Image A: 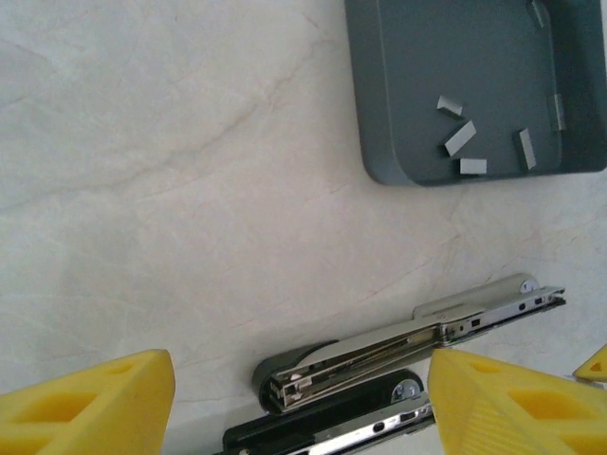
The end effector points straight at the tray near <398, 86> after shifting 76 millimetres to the right and 47 millimetres up.
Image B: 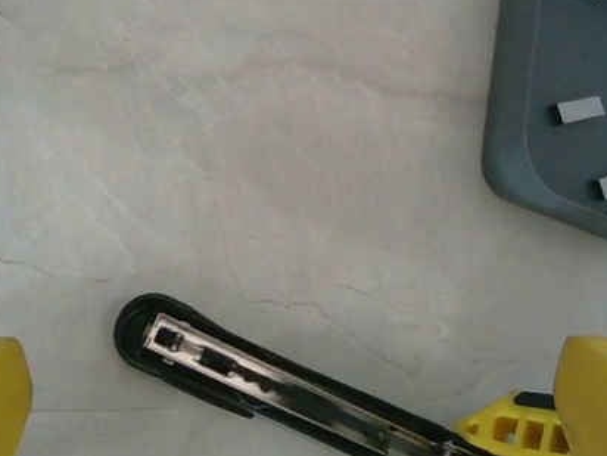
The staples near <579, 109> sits 310 millimetres from the gripper's fingertips.
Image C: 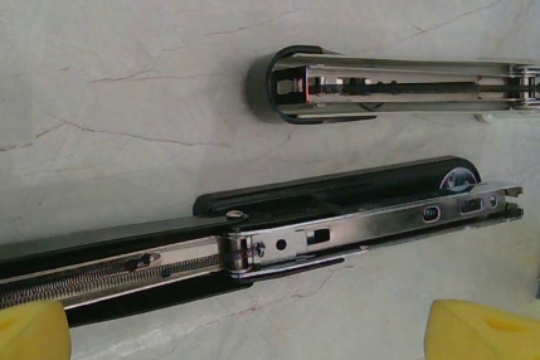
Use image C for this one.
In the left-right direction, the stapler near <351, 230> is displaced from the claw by 40 millimetres to the right.
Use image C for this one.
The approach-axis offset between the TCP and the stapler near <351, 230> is 83 millimetres.
